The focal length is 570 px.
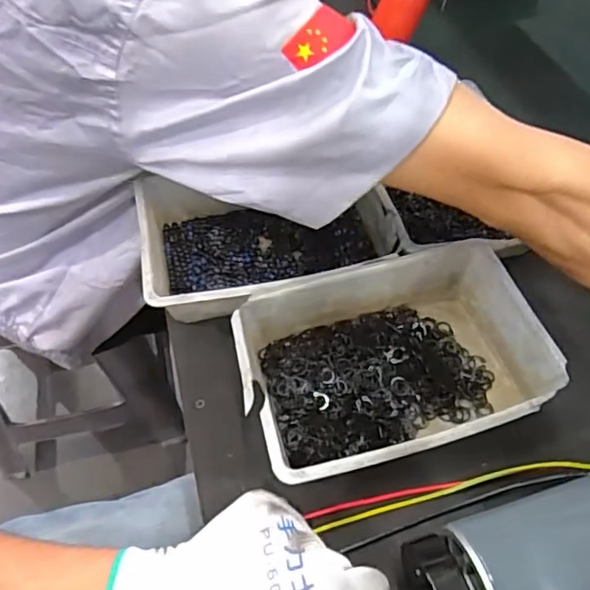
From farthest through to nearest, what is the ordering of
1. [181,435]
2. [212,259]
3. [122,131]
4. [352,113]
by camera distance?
1. [181,435]
2. [212,259]
3. [122,131]
4. [352,113]

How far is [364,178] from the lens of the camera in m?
0.37

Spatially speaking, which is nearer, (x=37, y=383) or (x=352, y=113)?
(x=352, y=113)

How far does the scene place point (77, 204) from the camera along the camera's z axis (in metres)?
0.51

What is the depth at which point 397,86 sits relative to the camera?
340 mm

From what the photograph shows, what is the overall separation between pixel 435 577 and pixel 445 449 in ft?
0.32

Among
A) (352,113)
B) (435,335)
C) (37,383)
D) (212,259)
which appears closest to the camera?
(352,113)

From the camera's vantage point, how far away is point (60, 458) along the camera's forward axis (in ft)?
4.03

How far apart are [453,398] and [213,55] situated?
0.936 feet

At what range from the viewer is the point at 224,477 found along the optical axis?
388 millimetres

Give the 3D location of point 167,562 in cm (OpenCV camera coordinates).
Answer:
(-7.0, 14.7, 31.2)

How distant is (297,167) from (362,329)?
0.459 ft

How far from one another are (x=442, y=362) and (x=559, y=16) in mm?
618

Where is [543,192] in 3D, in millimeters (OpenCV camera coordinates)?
(150, -62, 342)

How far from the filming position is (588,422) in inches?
16.11

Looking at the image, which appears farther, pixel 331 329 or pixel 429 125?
pixel 331 329

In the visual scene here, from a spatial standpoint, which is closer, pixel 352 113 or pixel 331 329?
pixel 352 113

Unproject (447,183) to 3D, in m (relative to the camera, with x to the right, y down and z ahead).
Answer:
(0.097, -0.071, 0.361)

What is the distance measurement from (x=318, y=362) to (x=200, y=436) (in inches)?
4.04

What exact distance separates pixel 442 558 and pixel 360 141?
24.4 centimetres

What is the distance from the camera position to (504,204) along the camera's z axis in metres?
0.36

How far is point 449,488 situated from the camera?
0.38 metres

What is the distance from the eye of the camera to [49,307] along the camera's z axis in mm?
628
